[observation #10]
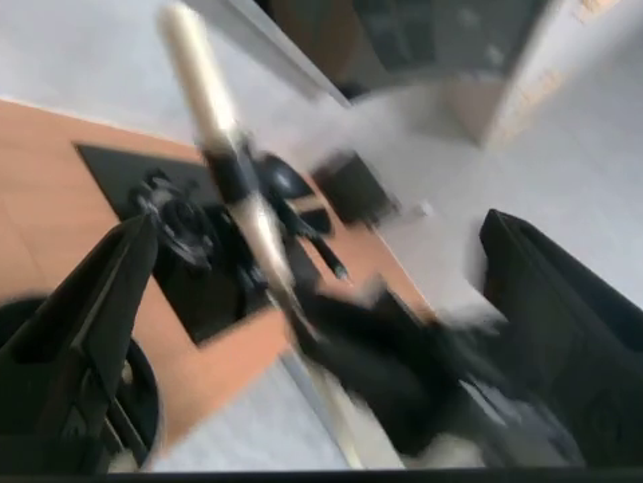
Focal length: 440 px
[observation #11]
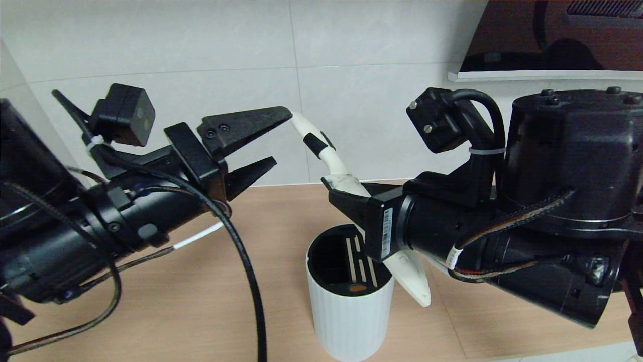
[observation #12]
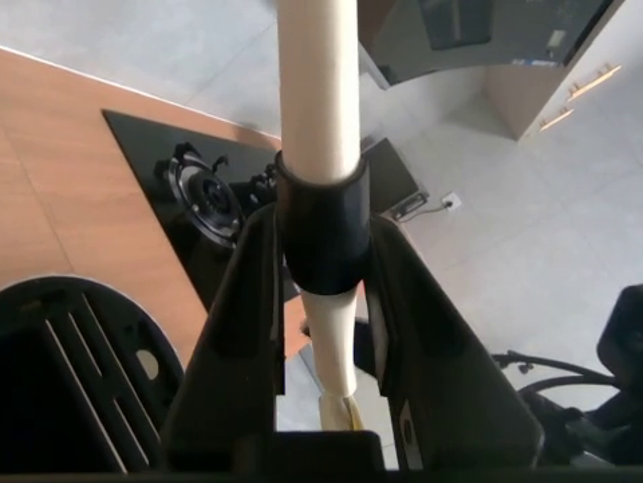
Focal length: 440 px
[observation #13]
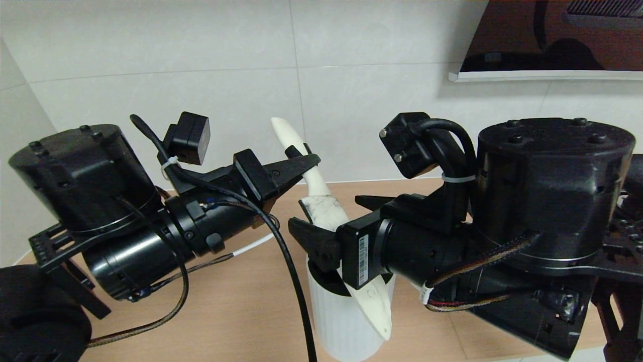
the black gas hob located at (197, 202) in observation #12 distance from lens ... 712mm
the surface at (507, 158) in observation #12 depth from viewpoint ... 1953mm
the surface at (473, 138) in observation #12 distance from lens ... 1990mm
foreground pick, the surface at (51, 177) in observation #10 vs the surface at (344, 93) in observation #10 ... the surface at (51, 177) in observation #10
